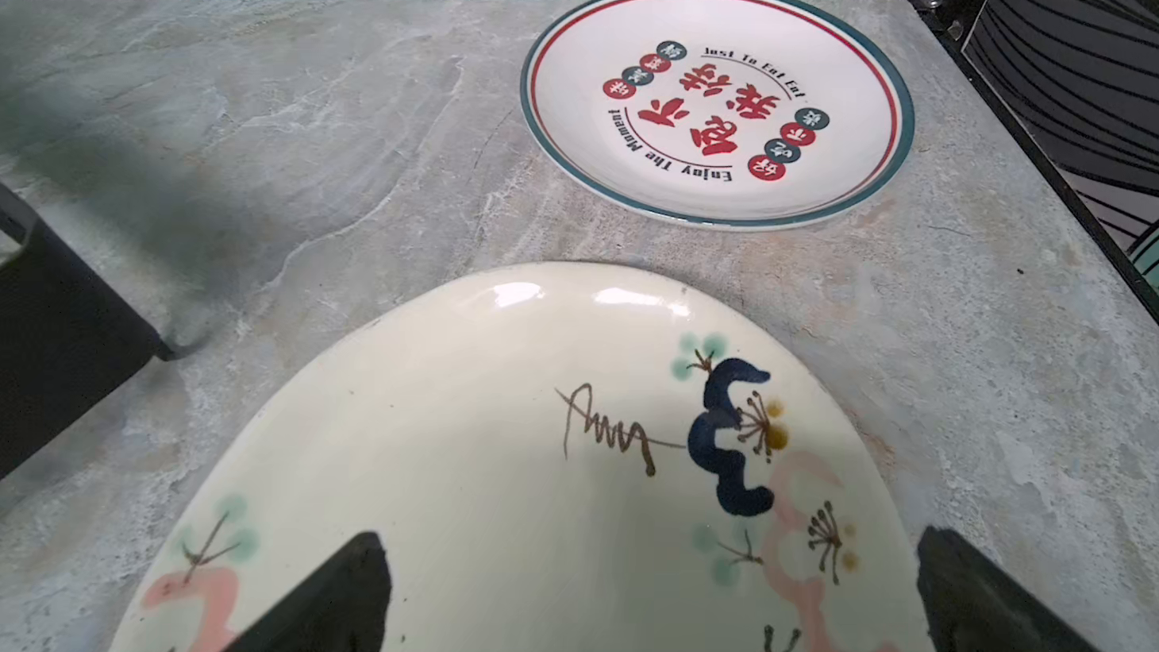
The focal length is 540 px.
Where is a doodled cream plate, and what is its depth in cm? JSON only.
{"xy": [605, 471], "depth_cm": 16.9}
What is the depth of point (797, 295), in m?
0.223
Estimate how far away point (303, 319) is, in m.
0.207
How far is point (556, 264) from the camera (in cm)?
20.1
